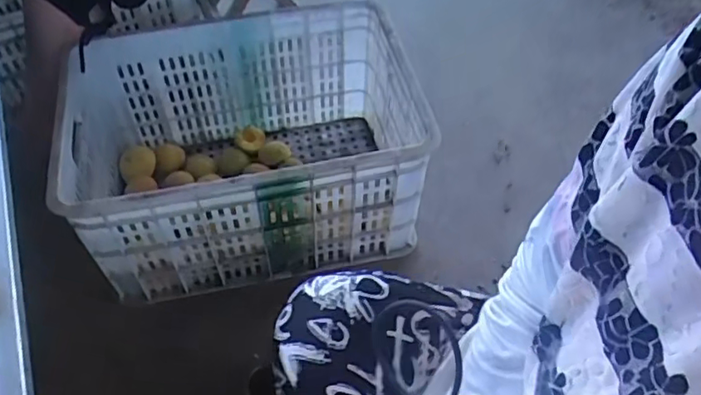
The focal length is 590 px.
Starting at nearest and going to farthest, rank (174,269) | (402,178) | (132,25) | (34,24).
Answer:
(402,178), (174,269), (34,24), (132,25)

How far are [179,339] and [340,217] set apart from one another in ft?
1.065

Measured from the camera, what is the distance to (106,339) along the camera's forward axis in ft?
2.955

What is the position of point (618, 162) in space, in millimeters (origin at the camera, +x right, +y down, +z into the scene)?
(132, -17, 295)

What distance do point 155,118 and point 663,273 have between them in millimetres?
1069

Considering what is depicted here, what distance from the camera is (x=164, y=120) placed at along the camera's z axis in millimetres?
1163

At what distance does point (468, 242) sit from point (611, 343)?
787mm

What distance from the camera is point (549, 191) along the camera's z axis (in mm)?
1127

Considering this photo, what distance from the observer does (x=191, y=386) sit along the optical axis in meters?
0.923

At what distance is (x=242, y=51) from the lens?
1152 millimetres

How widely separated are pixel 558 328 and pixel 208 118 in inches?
38.81

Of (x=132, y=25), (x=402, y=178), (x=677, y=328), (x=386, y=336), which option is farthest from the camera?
(x=132, y=25)

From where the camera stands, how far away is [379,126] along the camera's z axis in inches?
42.28

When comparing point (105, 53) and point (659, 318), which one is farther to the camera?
point (105, 53)

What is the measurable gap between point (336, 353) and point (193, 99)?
0.831 metres

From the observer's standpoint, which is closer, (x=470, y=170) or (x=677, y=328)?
(x=677, y=328)

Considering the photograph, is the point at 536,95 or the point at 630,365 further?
the point at 536,95

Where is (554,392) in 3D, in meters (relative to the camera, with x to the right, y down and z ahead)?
(0.097, 0.093, 0.287)

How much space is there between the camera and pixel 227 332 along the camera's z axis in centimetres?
93.1

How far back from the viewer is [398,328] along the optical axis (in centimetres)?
44.5

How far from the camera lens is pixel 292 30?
1050mm

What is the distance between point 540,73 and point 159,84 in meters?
0.849

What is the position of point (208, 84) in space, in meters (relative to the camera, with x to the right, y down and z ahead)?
(-0.277, -0.221, 1.133)
